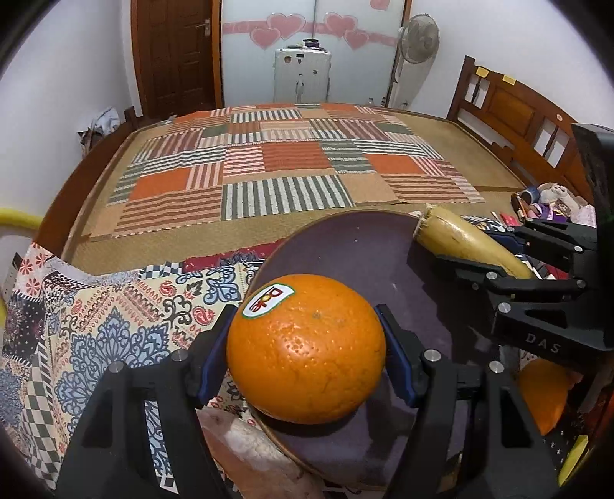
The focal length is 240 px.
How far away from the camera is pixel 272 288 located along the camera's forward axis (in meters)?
0.094

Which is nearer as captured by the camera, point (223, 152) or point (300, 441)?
point (300, 441)

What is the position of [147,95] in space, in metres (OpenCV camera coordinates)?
(-1.655, -1.575, 1.627)

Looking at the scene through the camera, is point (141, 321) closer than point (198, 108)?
Yes

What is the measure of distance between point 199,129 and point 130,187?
1.216 ft

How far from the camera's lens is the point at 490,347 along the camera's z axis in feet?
0.398

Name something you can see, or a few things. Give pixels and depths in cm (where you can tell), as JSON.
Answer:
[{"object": "patterned cloth", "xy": [96, 318]}, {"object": "striped patchwork mat", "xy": [284, 169], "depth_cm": 59.0}, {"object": "sugarcane", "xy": [469, 246], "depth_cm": 12.7}, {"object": "dark purple plate", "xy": [357, 254], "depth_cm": 17.4}, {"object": "orange", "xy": [306, 349], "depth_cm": 7.2}]

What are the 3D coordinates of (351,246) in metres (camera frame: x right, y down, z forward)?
(0.033, -0.001, 0.176)

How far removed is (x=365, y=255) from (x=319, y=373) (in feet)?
0.390

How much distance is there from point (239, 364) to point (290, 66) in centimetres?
163.0

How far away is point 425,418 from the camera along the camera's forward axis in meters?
0.045

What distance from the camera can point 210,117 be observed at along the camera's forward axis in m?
0.847

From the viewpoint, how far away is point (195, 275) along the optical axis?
0.170 meters

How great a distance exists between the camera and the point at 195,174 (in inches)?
22.14

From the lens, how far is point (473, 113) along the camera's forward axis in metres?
1.026

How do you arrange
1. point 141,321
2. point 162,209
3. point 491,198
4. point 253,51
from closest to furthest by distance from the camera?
point 141,321, point 162,209, point 491,198, point 253,51

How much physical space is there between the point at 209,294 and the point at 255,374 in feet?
0.332

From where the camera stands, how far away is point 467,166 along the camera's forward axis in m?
0.768
